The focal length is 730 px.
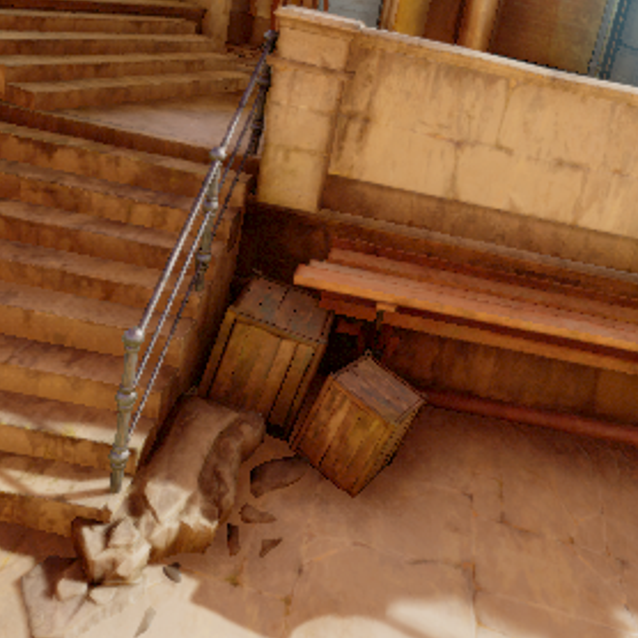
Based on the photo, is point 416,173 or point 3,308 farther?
point 416,173

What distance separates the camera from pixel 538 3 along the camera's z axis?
1131cm

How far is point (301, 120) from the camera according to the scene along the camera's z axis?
5.51 m

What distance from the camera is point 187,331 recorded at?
503cm

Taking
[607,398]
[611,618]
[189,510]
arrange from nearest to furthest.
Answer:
[189,510] → [611,618] → [607,398]

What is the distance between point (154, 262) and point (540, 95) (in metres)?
3.06

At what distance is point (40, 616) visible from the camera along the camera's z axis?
4.12 metres

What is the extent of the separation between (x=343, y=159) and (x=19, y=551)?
3201 mm

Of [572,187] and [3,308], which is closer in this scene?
[3,308]

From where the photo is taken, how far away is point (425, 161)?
5589 millimetres

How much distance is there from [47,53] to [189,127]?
1436mm

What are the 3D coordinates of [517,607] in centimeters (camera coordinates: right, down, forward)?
(130, 178, 491)

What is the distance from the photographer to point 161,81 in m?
7.09

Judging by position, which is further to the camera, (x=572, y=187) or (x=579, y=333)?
(x=572, y=187)

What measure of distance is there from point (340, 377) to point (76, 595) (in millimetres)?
1906

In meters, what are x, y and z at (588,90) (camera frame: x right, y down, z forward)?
(2.04, -1.73, 5.11)

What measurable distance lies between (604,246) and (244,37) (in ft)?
22.0

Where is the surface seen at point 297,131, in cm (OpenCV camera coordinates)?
(-15, -145, 555)

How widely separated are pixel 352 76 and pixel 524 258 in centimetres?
196

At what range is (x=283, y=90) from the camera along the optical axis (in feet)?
17.8

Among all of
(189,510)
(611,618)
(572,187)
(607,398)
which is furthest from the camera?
(607,398)

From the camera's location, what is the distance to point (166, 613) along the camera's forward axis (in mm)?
4328

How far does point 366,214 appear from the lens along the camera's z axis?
5.85m
